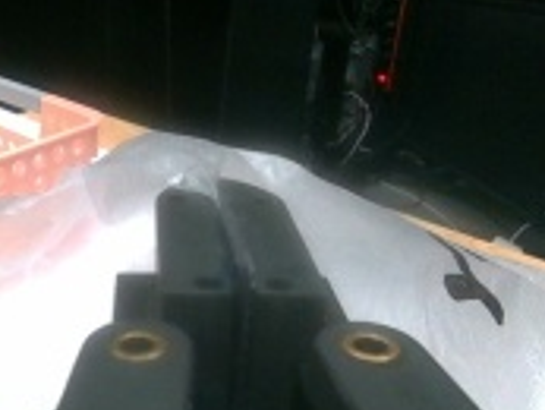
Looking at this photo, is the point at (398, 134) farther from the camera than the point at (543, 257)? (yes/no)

Yes.

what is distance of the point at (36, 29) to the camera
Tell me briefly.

It's about 1.5 metres away.

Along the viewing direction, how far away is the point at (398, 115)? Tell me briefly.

The depth is 2.1 metres.

